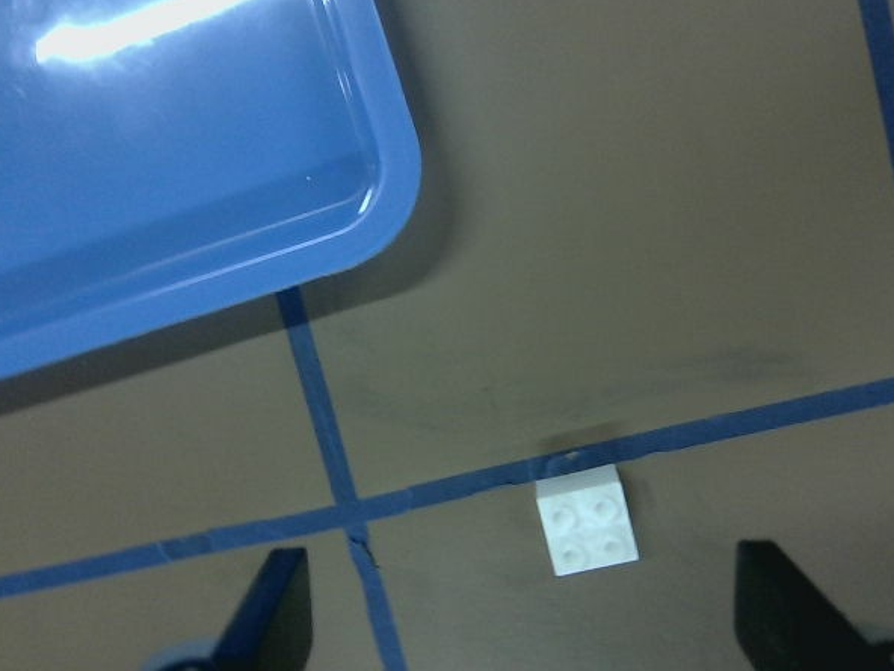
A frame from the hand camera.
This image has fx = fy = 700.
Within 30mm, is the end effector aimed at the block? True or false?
False.
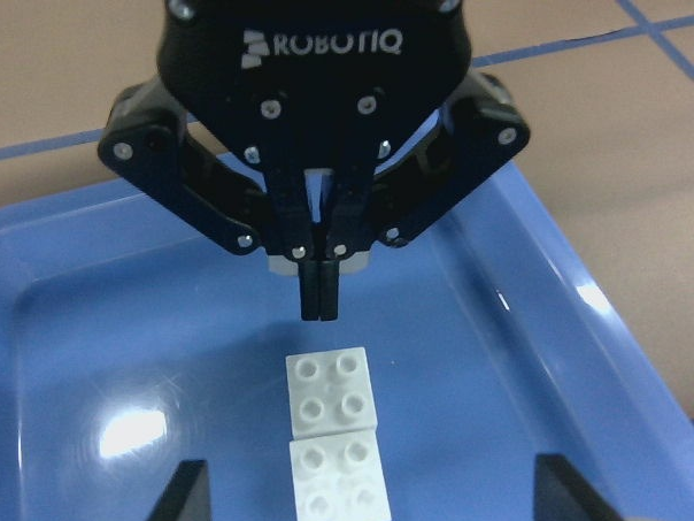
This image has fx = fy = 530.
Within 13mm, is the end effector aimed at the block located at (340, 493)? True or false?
False.
